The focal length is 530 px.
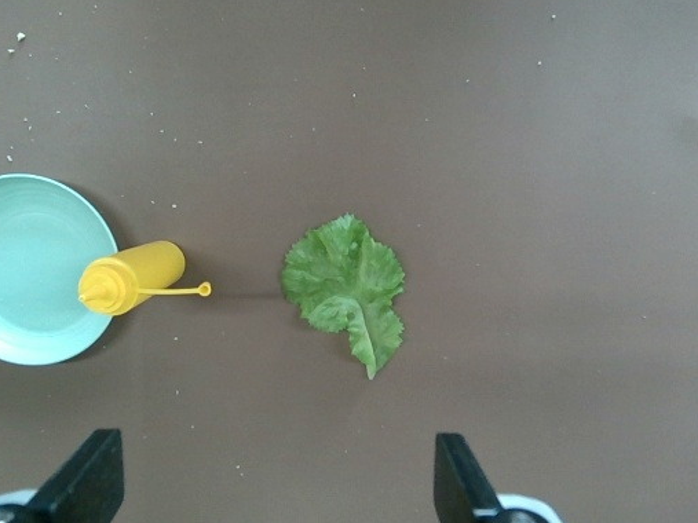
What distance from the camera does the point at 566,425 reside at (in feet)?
1.939

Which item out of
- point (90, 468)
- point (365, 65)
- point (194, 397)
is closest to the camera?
point (90, 468)

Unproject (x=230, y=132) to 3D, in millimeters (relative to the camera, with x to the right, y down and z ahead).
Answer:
(-120, -131, 533)

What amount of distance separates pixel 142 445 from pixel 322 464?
201mm

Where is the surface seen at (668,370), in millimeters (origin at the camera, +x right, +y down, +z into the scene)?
(340, 116, 585)

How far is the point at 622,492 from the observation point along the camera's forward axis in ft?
1.983

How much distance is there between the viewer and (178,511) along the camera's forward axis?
0.594 metres

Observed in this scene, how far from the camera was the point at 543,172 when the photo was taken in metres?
0.549

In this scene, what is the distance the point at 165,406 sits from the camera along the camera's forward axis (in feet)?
1.886

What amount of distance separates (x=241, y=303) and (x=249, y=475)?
0.196m

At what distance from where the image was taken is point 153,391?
572 millimetres

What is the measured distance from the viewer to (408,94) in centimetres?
53.3

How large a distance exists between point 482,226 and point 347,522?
36.0cm

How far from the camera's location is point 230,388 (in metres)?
0.574

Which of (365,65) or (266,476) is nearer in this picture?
(365,65)

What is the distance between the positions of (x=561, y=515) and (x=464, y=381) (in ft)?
0.628

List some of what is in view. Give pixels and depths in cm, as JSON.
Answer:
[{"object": "green lettuce leaf", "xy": [346, 282], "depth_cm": 55.0}, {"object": "mint-green plate", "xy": [0, 264], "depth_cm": 54.1}, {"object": "yellow squeeze bottle", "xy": [132, 277], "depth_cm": 40.5}]

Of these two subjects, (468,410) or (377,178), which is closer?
(377,178)
